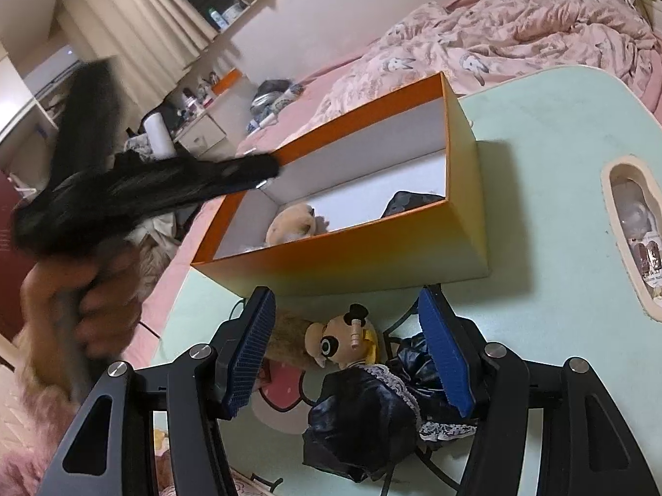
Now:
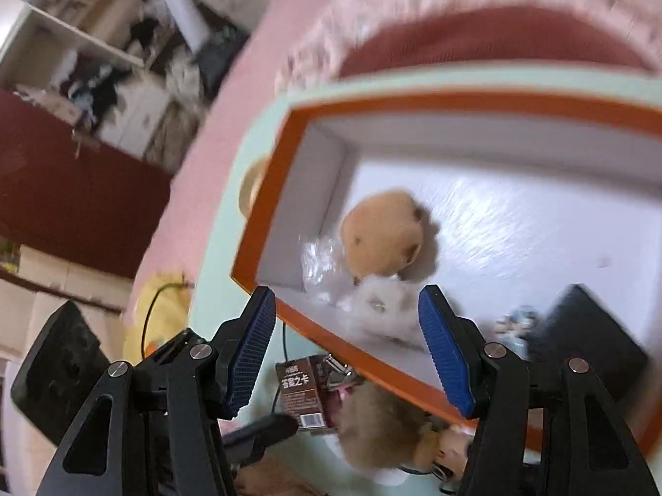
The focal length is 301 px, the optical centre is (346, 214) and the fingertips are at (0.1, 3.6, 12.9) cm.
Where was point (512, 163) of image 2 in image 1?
[371, 172]
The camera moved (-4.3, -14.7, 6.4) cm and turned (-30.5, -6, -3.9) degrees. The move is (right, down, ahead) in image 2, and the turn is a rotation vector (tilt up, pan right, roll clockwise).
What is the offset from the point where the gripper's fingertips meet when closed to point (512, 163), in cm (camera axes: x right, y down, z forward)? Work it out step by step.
In image 1: (371, 172)
Lens distortion: noticeable, but triangulation still works here
Corrected for the turn = (371, 172) rotated by (30.5, 6, 3.9) degrees = (425, -24)
Parallax in y = -24 - 163 = -187 px
Pixels from centre = -24 - 214 = -238 px
Depth = (focal length × move down - pixels from centre × move ahead) / parallax = (301 × (-14.7) - (-238) × 6.4) / (-187) = (-4424.7 - (-1523.2)) / (-187) = -2901.5 / (-187) = 15.5 cm
Right of the camera ≈ 9.8 cm
Down from the camera ≈ -3.0 cm
Offset = (right, down, depth) - fingertips = (9.8, -3.0, 15.5) - (0.1, 3.6, 12.9) = (9.7, -6.6, 2.6) cm
Would the fingertips close on that exact spot? no
